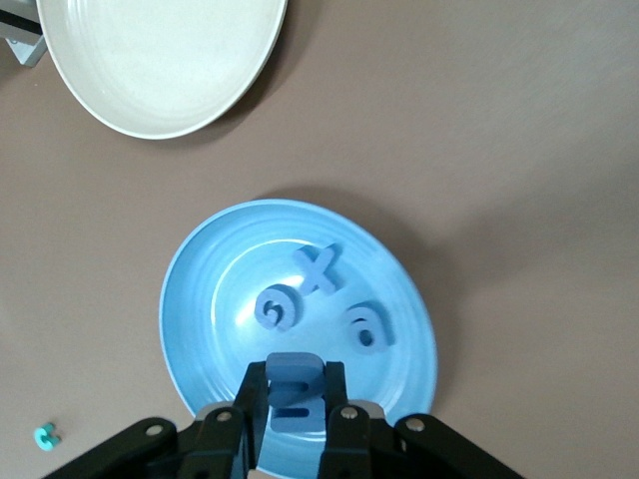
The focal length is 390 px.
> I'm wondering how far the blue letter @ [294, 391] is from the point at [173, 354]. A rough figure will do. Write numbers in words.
Seven inches
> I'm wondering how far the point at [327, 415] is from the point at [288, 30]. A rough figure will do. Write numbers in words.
Nine inches
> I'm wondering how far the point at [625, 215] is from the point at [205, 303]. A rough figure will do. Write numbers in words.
Eleven inches
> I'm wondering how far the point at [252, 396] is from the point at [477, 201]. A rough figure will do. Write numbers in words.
Seven inches
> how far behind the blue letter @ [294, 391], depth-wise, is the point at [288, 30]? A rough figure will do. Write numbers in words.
Four inches
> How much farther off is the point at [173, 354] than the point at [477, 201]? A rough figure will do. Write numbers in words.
Two inches
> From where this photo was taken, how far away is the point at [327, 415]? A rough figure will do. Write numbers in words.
Five inches
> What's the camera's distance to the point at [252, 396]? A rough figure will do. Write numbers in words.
Five inches
